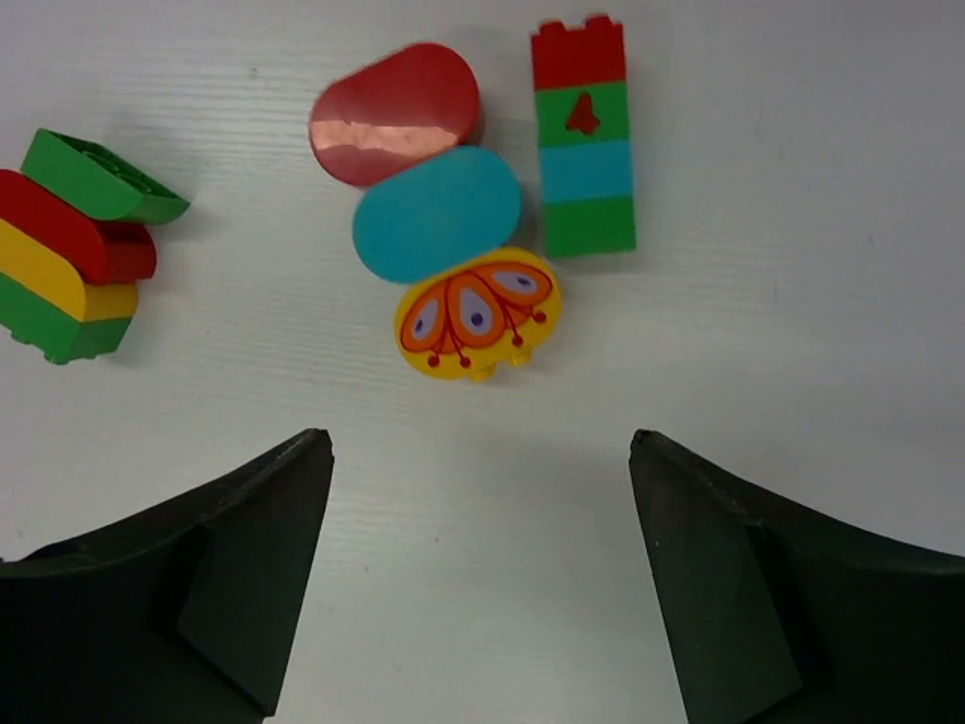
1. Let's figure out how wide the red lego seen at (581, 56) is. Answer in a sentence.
The estimated width of the red lego seen at (581, 56) is 2 cm.
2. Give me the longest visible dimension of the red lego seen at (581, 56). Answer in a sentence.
End to end, the red lego seen at (581, 56) spans about 3 cm.
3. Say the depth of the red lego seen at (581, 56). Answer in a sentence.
The red lego seen at (581, 56) has a depth from the camera of 20 cm.
